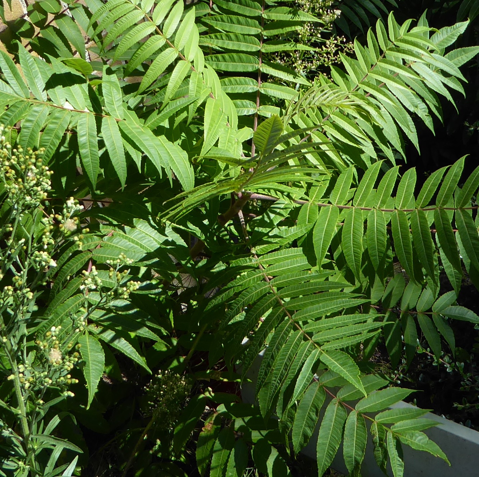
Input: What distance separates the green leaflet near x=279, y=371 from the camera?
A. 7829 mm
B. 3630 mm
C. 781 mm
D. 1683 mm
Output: C
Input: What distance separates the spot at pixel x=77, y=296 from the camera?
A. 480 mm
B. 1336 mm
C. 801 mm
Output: C
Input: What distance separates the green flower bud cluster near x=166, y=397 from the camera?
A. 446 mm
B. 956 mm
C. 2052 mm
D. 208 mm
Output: B
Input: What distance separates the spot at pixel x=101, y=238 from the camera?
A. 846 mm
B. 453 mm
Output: A
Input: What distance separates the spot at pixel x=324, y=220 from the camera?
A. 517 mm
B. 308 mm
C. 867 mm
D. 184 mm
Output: C
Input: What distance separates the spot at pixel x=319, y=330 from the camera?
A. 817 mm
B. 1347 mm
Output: A
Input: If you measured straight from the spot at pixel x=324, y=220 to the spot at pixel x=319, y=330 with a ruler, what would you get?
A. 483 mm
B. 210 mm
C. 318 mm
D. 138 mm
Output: D
